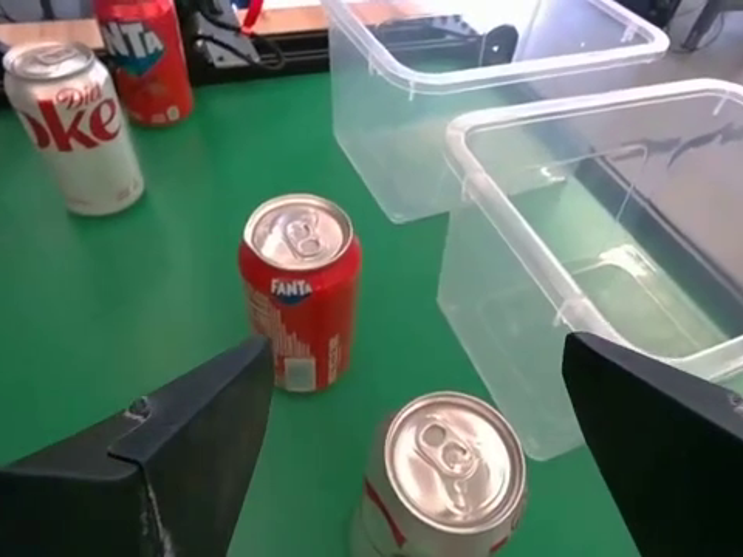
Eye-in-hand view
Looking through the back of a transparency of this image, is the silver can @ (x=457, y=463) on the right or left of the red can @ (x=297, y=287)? Left
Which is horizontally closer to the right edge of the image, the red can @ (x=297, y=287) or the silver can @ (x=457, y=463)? The silver can
